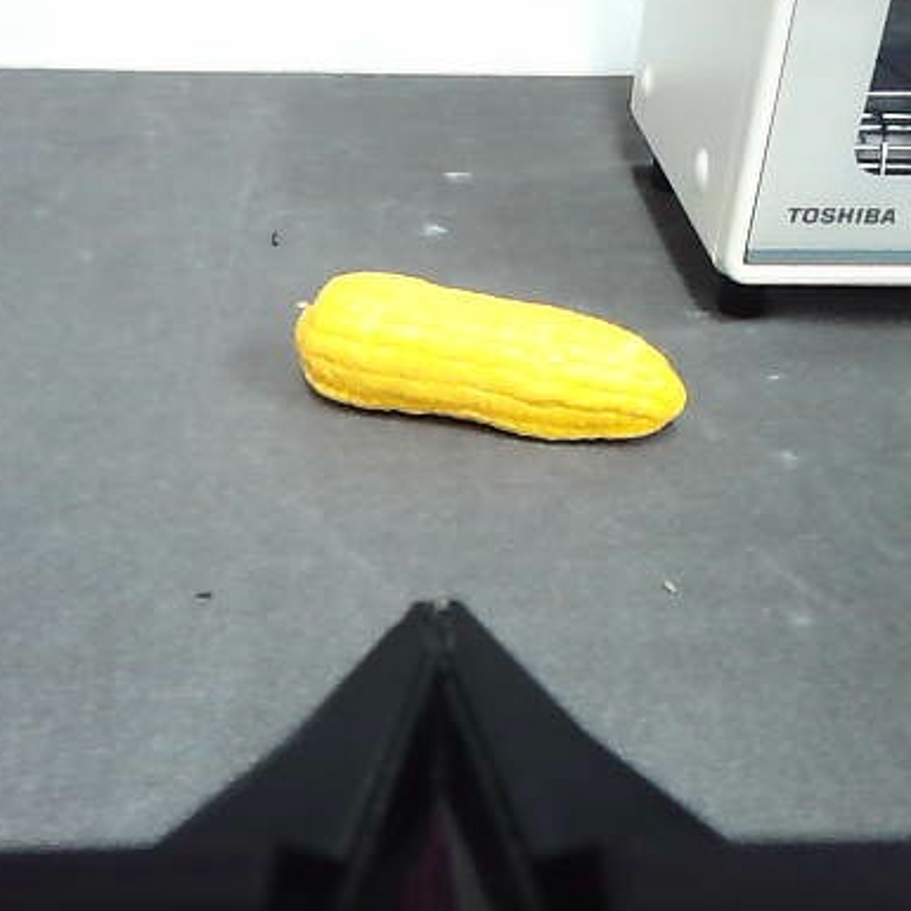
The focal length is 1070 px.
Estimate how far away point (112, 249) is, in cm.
48.7
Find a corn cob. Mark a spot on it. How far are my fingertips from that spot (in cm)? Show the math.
Where the fingertips would meet: pixel (444, 678), depth: about 12.3 cm
Corn cob: pixel (490, 353), depth: about 35.4 cm
Ahead = object depth - fingertip depth = 35.4 - 12.3 = 23.1 cm
Right of the fingertips: about 1.7 cm
Down from the fingertips: about -5.2 cm
Total distance = sqrt(ahead^2 + right^2 + down^2) = sqrt(23.1^2 + 1.7^2 + (-5.2)^2) = 23.7 cm
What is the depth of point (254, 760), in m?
0.253
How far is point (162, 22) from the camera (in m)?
0.707
